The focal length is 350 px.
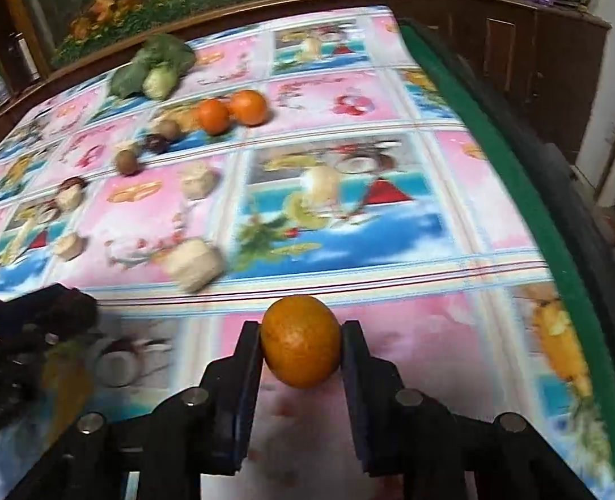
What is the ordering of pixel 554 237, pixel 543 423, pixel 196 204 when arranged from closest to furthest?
1. pixel 543 423
2. pixel 554 237
3. pixel 196 204

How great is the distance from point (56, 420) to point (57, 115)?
1.787 feet

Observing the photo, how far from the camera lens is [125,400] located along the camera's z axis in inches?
5.42

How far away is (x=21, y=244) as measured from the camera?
234 mm

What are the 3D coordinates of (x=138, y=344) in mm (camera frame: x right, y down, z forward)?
(-86, 48, 158)

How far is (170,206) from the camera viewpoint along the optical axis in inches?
8.97

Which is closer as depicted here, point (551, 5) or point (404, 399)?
point (404, 399)

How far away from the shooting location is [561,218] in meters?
0.164

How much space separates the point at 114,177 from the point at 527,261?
0.313m

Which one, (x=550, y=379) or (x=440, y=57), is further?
(x=440, y=57)

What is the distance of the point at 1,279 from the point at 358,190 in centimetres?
29.5

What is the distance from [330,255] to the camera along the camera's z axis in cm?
17.8

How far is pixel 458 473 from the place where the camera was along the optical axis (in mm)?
51

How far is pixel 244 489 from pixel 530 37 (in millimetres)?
1331

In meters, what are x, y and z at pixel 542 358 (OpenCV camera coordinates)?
(0.101, 0.047, 0.120)

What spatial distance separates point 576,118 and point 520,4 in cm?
53.5

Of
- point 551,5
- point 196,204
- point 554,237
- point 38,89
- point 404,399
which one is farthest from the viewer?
point 38,89

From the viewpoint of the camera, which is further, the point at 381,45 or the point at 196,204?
the point at 381,45

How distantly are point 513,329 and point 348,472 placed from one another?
0.302ft

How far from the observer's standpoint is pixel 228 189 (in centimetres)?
22.9

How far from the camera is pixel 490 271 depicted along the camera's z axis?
155 mm

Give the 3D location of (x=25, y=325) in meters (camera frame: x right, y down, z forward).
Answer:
(-0.127, 0.035, 0.117)

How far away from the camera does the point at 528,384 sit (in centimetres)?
11.5
